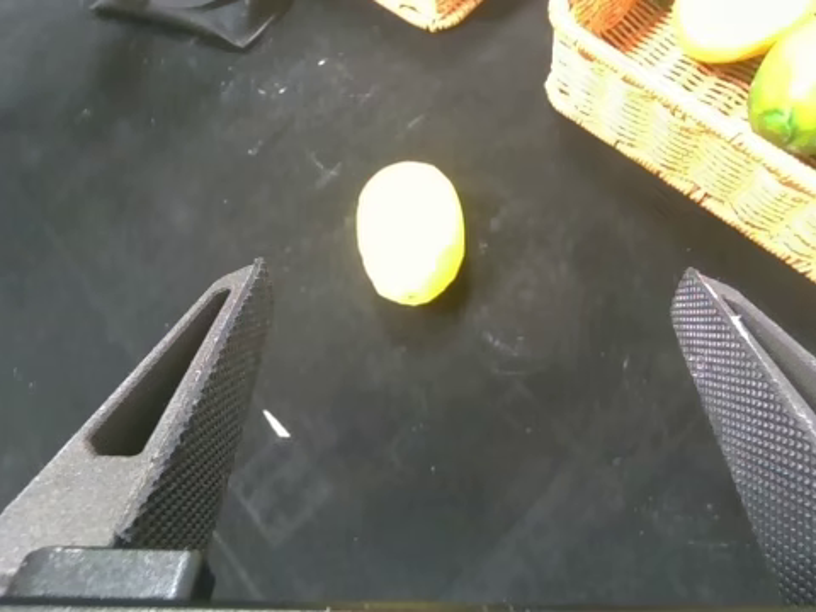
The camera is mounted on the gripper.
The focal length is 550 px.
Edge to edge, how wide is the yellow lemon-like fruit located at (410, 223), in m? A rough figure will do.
0.06
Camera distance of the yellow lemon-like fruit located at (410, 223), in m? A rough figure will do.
0.30
